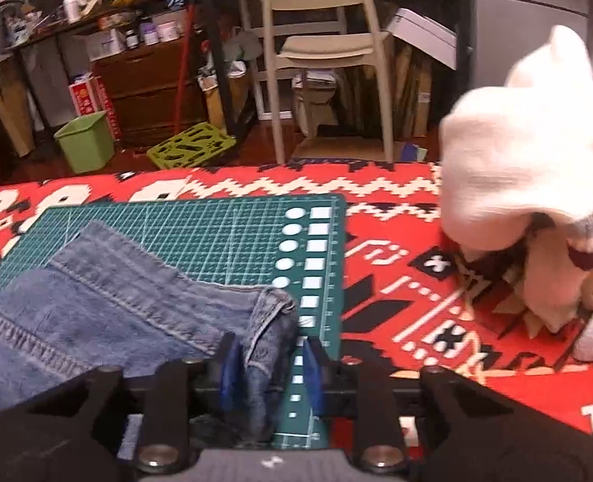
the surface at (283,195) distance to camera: 0.31 meters.
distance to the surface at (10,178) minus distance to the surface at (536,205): 1.62 meters.
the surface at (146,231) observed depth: 0.28 meters.
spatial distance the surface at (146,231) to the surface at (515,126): 0.26 meters.
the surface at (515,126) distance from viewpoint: 0.14 meters.
